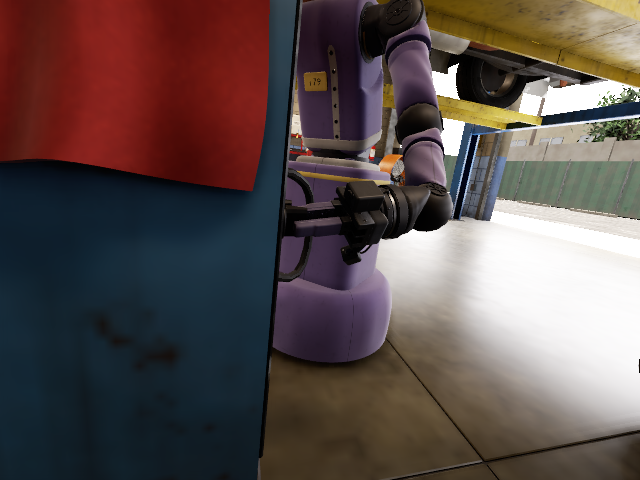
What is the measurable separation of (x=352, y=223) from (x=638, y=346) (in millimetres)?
1433

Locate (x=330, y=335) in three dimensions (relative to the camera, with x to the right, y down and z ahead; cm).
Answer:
(2.6, 24.1, 72.6)

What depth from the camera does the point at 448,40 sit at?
2.226 metres

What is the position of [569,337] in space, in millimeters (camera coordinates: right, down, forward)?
(936, 366, 1082)

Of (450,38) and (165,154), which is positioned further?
(450,38)

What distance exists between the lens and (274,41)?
0.205 m

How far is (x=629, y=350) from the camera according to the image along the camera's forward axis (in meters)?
1.038

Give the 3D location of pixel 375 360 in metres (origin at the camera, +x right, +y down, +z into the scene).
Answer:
(0.156, 0.339, 0.811)

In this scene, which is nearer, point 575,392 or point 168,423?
point 168,423

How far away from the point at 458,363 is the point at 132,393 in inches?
33.57

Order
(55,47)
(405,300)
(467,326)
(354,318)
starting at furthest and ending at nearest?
1. (405,300)
2. (467,326)
3. (354,318)
4. (55,47)

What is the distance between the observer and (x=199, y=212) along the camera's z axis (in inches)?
8.75

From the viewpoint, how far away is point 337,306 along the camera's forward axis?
2.376ft

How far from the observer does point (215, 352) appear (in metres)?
0.256

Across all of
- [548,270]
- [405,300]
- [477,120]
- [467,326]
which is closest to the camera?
[467,326]

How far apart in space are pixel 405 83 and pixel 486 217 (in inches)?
193.27

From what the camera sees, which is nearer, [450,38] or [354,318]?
[354,318]

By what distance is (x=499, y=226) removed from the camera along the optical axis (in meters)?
4.202

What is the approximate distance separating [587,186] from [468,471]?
58.591ft

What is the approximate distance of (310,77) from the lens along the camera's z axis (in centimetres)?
69.2

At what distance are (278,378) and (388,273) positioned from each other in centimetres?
99.4

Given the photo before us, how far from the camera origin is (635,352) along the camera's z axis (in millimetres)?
1029

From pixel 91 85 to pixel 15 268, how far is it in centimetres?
14.0
